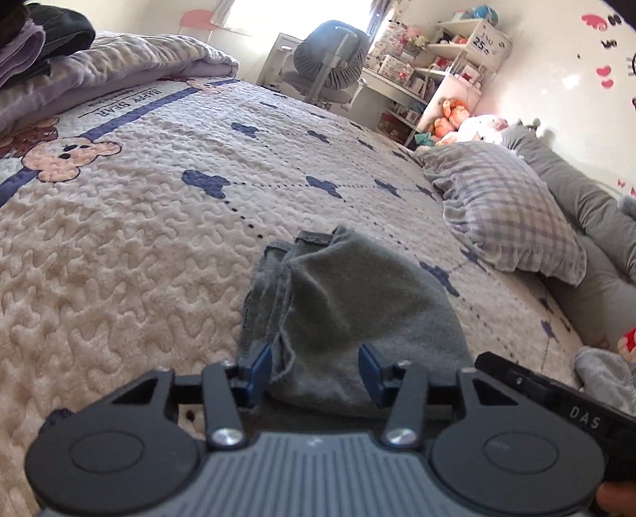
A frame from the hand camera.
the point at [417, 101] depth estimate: 76.2 inches
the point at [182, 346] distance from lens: 6.6 inches
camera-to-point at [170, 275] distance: 7.8 inches
